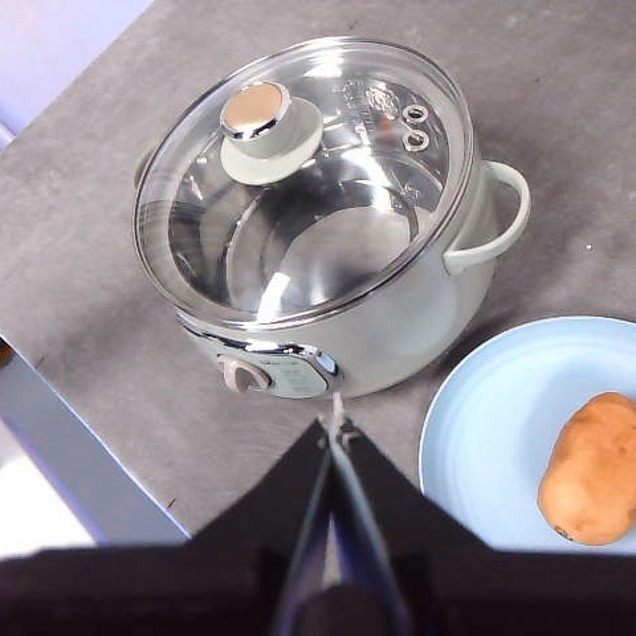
> Sweeping the potato away from the lid means moving it which way in the image, left or right?
Right
> Is the left half of the image free of the potato?
Yes
> Held at the same distance in front of a wrist camera, which would block more of the view, the potato or the lid?
The lid
> Suppose the light-blue plate at x=498, y=414 gets bumped leftward in the photo. Does that move it toward the centre?
Yes
> If the two were slid sideways, each keeping its distance from the camera, until they overlapped in the picture, which of the potato or the lid would be on top?
The potato
> Scanning the photo from top to bottom, which of the lid or the potato would you reach last?
The potato
